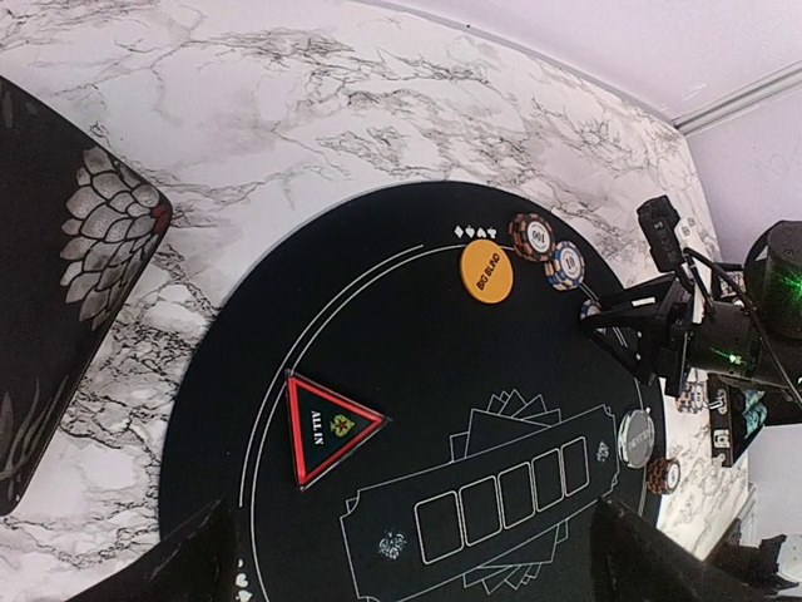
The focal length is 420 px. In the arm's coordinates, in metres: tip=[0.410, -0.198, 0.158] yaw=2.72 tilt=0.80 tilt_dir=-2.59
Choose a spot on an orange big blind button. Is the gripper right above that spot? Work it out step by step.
Orange big blind button: at (485, 269)
Going straight down, the gripper lands at: (281, 453)
Gap right in the image: about 0.146 m
Gap up in the image: about 0.125 m
Image right, in the arm's axes = (cos(yaw), sin(yaw)) = (cos(2.72), sin(2.72)) = (-0.912, 0.409)
Image up, in the arm's axes = (-sin(yaw), cos(yaw)) = (-0.409, -0.912)
Move = gap right * image right + gap up * image up = 0.146 * (-0.912, 0.409) + 0.125 * (-0.409, -0.912) = (-0.184, -0.054) m
New position = tip + move = (0.410, -0.198) + (-0.184, -0.054) = (0.226, -0.252) m
Distance to move = sqrt((-0.184)^2 + (-0.054)^2) = 0.192 m
Lined up (within 0.02 m)? 0.192 >= 0.02, so no
